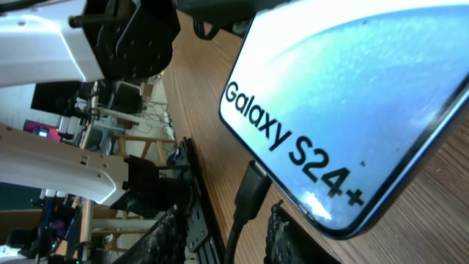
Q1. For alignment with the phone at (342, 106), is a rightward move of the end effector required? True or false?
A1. True

